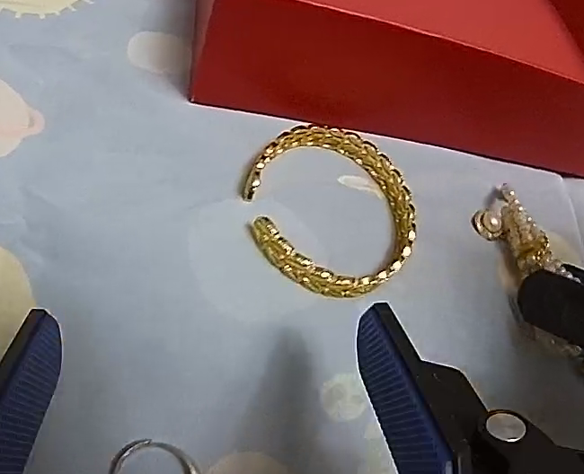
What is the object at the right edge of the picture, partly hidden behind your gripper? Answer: It looks like a piece of jewelry with pearl-like beads and gold-coloured parts.
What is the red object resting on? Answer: The red object is resting on a light blue patterned surface.
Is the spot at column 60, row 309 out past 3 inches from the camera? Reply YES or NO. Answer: YES
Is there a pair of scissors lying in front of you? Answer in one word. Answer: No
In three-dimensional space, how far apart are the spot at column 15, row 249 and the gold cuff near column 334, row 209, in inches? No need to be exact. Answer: 4
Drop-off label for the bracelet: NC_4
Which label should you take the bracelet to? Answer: Label NC_4
